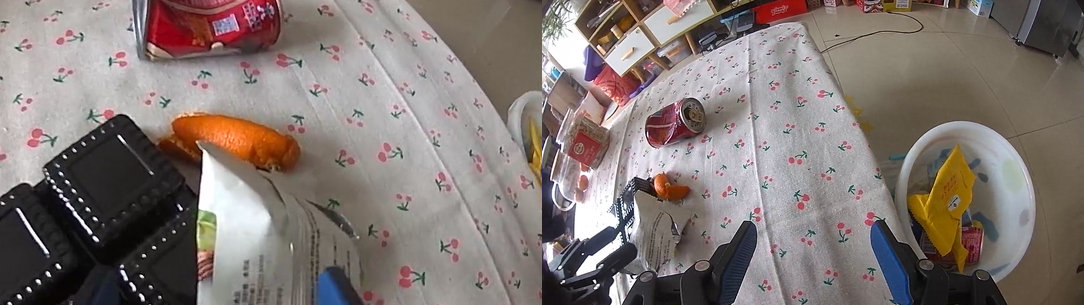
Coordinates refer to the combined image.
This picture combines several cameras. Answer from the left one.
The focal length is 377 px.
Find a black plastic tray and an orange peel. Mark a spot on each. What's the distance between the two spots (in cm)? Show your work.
Black plastic tray: pixel (85, 248), depth ≈ 14.1 cm
Orange peel: pixel (239, 142), depth ≈ 17.3 cm
Offset across the image ≈ 7.6 cm
Depth offset = 17.3 - 14.1 = 3.2 cm
Straight-line distance = √(offset across the image² + depth offset²) = √(7.6² + 3.2²) = 8.2 cm
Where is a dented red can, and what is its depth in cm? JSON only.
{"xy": [208, 17], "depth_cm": 20.2}
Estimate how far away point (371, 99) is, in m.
0.226
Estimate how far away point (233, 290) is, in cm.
11.2
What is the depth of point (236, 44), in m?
0.202
